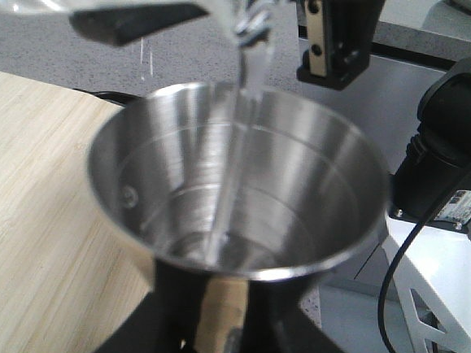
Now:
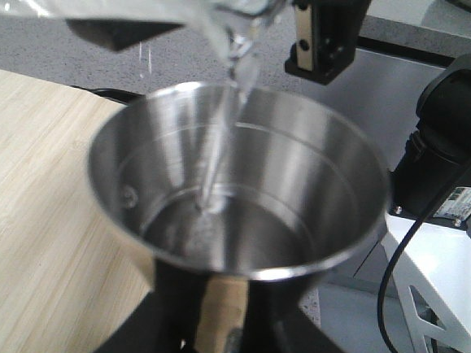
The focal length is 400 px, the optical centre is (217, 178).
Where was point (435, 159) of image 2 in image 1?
[436, 163]
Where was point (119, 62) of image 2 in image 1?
[120, 64]
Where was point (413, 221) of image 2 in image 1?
[414, 224]
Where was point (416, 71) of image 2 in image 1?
[416, 74]
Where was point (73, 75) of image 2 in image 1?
[75, 78]
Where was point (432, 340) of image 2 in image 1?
[433, 343]
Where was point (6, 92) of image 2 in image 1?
[9, 94]
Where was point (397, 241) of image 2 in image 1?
[398, 245]
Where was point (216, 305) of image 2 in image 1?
on the gripper
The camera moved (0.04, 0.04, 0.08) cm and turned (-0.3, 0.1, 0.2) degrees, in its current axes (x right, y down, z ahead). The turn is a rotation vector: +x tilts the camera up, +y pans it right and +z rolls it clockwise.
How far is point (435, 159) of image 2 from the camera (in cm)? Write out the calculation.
Match in image 1: (436, 163)
Lens distortion: small
Corrected for the turn = (436, 163) rotated by (0.3, -0.1, -0.2) degrees = (435, 160)
Disparity in y = 160 - 159 = 1 px, too small to triangulate
Depth ≈ 39.0 cm
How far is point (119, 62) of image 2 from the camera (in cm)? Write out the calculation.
Match in image 1: (120, 64)
Lens distortion: small
Corrected for the turn = (120, 64) rotated by (0.3, -0.1, -0.2) degrees = (119, 62)
Disparity in x = 119 - 119 = 0 px, too small to triangulate
Depth ≈ 42.9 cm
